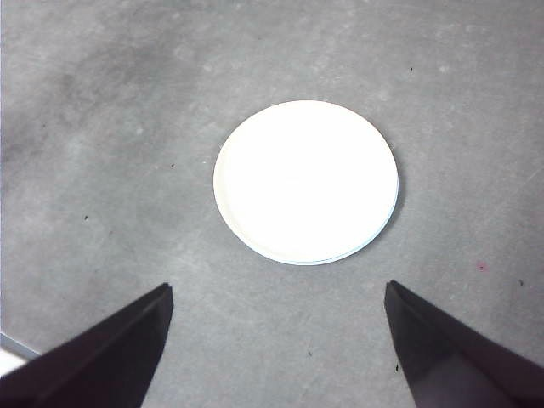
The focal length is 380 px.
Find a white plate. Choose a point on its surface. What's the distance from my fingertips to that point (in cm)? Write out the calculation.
Where the fingertips would meet: pixel (281, 294), depth ~ 12.3 cm
White plate: pixel (307, 178), depth ~ 45.6 cm
Forward = object depth - fingertip depth = 45.6 - 12.3 = 33.3 cm
Right of the fingertips ~ 3.3 cm
Down from the fingertips ~ -5.9 cm
Straight-line distance = sqrt(forward**2 + right**2 + down**2) = sqrt(33.3**2 + 3.3**2 + (-5.9)**2) = 34.0 cm
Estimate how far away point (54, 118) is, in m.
0.55
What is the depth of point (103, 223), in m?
0.47
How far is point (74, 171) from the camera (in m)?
0.51
